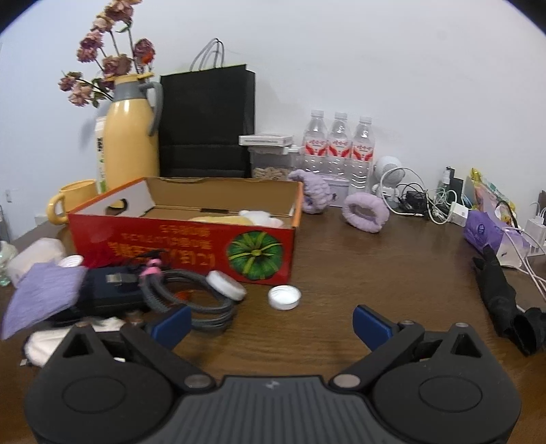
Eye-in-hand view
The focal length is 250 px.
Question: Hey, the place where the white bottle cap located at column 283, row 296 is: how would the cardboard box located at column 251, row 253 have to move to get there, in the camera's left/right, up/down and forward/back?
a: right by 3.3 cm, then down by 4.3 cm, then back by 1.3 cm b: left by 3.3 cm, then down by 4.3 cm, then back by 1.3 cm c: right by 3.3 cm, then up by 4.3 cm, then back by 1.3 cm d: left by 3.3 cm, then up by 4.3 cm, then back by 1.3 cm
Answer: a: right by 3.3 cm, then down by 4.3 cm, then back by 1.3 cm

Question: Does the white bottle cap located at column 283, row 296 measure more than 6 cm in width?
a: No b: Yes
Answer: a: No

